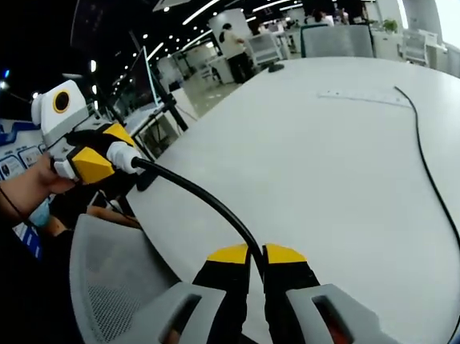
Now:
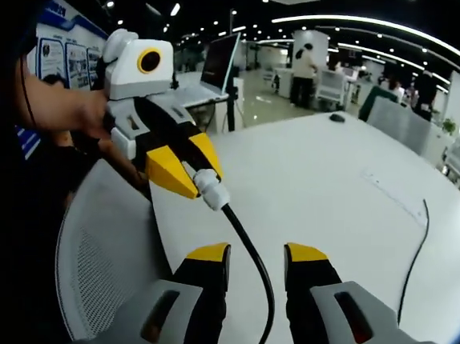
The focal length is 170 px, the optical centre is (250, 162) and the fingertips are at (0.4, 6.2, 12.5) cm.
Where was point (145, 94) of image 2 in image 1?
[71, 128]
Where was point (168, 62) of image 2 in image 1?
[76, 95]
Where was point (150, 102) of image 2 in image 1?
[77, 132]
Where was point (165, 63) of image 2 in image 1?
[74, 96]
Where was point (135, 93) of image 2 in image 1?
[63, 131]
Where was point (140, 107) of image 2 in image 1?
[70, 138]
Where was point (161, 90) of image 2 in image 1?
[82, 118]
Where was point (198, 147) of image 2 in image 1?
[110, 134]
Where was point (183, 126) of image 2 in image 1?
[100, 129]
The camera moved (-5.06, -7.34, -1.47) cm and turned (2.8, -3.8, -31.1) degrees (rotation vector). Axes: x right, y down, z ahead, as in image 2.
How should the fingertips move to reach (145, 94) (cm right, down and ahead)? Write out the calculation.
Match in image 1: (71, 128)
Lens distortion: too large to triangulate
Estimated depth: about 14.5 cm
Right of the camera: about -11.2 cm
Down from the camera: about -7.3 cm
From the fingertips = (right, down, depth) - fingertips = (-11.2, -7.3, 14.5) - (0.4, 6.2, 12.5) = (-11.6, -13.5, 2.0) cm
Would closing now pinch that exact spot? no
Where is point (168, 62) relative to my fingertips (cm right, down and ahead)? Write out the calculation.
Match in image 1: (76, 95)
Lens distortion: too large to triangulate
Estimated depth: about 14.0 cm
Right of the camera: about -8.6 cm
Down from the camera: about -10.5 cm
From the fingertips = (right, down, depth) - fingertips = (-8.6, -10.5, 14.0) - (0.4, 6.2, 12.5) = (-9.0, -16.7, 1.5) cm
Would closing now pinch that exact spot? no
